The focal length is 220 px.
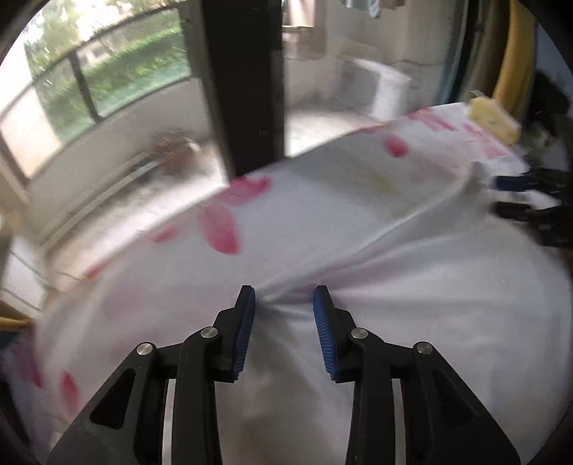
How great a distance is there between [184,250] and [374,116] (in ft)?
6.385

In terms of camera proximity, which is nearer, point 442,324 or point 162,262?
point 442,324

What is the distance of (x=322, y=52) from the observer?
4.361ft

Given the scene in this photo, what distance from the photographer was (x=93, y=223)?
1.076 m

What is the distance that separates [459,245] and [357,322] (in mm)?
109

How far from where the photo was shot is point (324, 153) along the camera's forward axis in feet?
0.628

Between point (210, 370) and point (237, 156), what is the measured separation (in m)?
0.202

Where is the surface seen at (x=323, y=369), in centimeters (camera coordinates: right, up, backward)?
(2.2, -7.1, -10.1)

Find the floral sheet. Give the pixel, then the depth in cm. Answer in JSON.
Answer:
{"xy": [229, 229], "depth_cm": 15.2}

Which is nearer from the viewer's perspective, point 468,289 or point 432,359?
point 432,359

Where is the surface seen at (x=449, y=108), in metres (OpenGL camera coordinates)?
(0.310, 0.235, -0.272)

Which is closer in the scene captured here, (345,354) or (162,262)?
(345,354)

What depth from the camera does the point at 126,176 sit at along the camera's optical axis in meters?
1.172

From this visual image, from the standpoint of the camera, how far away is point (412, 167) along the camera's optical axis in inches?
7.22

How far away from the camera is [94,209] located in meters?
1.133

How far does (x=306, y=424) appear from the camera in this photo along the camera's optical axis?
0.083m

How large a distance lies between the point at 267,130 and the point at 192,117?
1342 mm

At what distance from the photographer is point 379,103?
1446 millimetres
